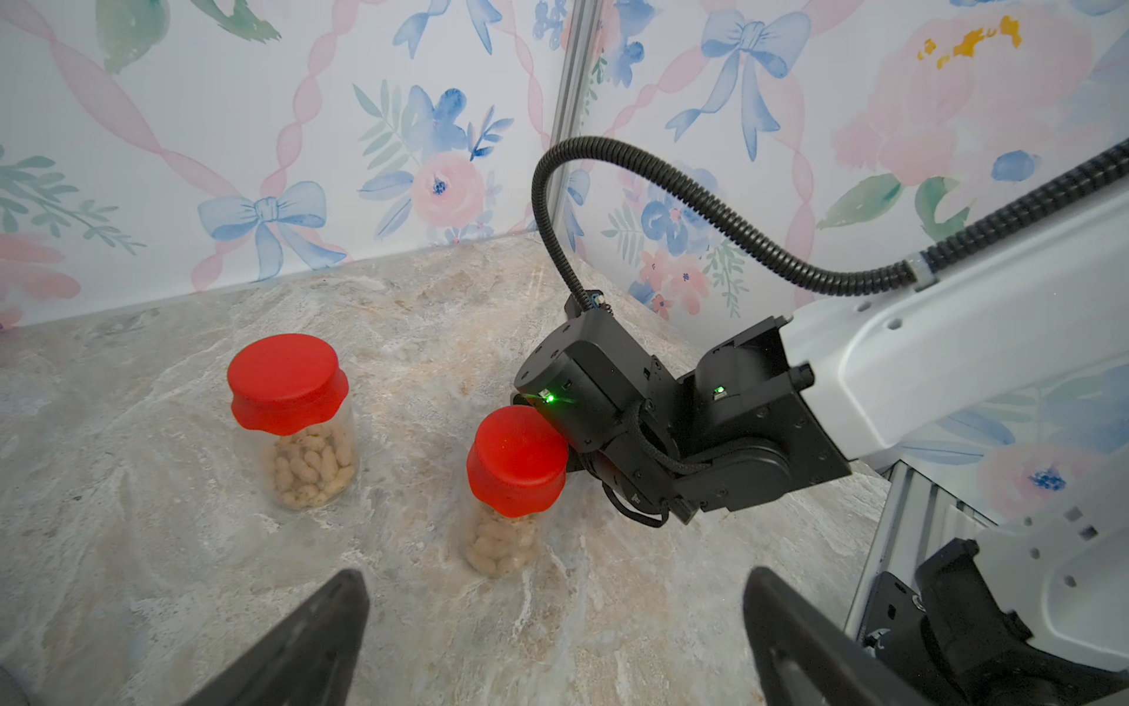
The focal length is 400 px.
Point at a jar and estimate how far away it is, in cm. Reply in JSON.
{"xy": [291, 405], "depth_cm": 25.5}
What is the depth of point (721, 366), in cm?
22.8
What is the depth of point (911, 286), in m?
0.165
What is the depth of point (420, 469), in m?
0.379
